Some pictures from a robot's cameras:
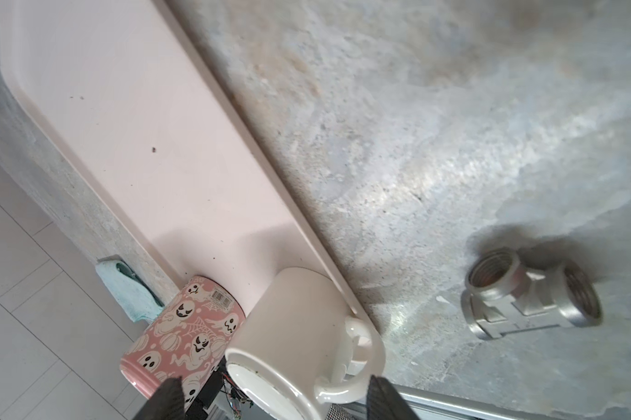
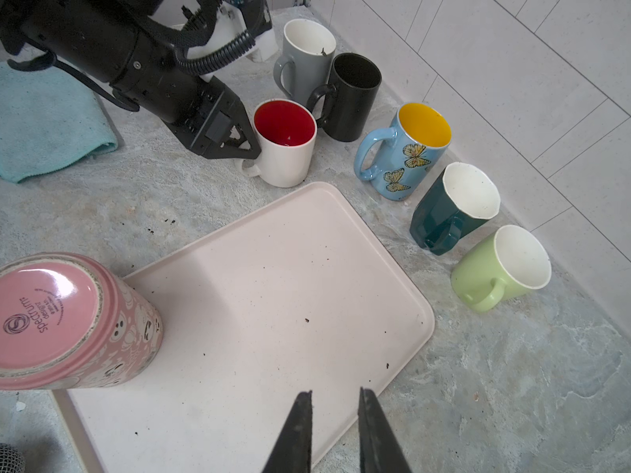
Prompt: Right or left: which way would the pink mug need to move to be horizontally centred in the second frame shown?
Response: right

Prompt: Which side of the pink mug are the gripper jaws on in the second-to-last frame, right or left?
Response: right

